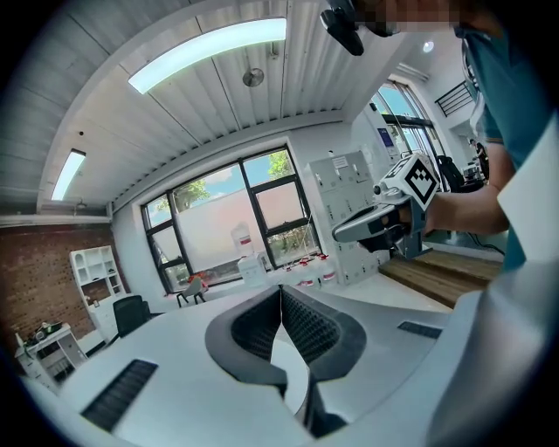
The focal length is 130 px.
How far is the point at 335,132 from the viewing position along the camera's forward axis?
2.369 m

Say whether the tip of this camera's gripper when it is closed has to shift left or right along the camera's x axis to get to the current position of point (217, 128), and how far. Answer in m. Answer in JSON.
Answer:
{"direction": "left", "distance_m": 1.093}

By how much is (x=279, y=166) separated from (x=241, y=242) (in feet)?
5.756

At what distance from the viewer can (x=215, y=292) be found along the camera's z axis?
90.64 inches

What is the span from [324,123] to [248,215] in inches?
100.43

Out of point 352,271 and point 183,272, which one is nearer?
point 352,271

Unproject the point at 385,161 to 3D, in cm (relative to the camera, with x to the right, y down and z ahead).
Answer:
(243.1, -137.2, 240.5)

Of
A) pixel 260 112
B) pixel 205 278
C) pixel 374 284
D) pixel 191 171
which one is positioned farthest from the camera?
pixel 205 278

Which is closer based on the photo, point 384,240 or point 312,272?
point 384,240

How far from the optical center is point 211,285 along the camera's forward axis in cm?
262.1

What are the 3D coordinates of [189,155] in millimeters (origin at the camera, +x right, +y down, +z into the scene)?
(-1766, -1288, 2135)

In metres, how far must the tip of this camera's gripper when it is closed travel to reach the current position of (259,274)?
2.039

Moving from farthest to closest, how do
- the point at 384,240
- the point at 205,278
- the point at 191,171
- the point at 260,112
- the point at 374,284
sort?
the point at 205,278
the point at 191,171
the point at 260,112
the point at 374,284
the point at 384,240

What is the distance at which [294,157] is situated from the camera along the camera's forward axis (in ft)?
8.008

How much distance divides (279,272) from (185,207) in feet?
8.208

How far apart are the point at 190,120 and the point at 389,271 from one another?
3.787 m

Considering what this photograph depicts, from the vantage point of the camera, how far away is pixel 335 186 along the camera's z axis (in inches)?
73.42

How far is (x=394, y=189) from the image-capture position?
189 mm

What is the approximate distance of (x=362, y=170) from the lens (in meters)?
1.865

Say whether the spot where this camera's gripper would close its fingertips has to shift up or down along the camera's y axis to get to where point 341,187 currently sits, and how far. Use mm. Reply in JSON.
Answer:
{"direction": "up", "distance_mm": 575}

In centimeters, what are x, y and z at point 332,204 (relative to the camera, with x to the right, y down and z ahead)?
(77.9, -25.0, 186.9)

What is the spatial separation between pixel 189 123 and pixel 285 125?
66.05 inches

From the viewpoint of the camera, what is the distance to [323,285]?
2089 mm

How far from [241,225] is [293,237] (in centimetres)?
116.6

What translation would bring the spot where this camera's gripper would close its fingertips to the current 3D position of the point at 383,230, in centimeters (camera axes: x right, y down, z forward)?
(16.6, -3.9, 8.0)

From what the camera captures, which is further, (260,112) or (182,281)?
(182,281)

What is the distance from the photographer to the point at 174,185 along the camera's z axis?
2505 millimetres
